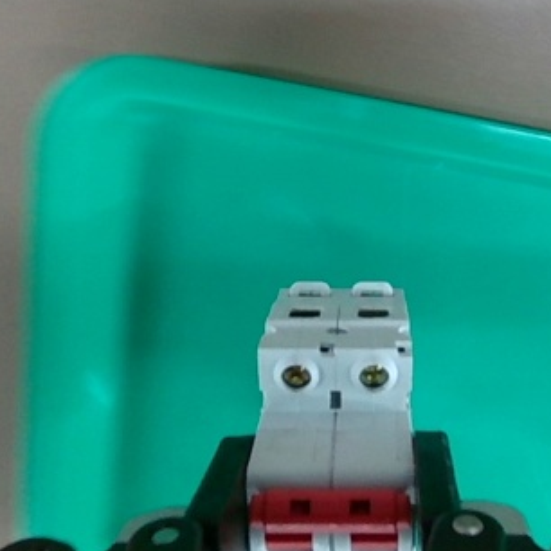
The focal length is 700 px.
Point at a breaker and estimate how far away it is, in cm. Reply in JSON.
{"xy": [332, 458], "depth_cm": 14.8}
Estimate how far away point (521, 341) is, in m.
0.277
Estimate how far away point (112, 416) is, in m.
0.294
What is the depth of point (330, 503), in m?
0.141
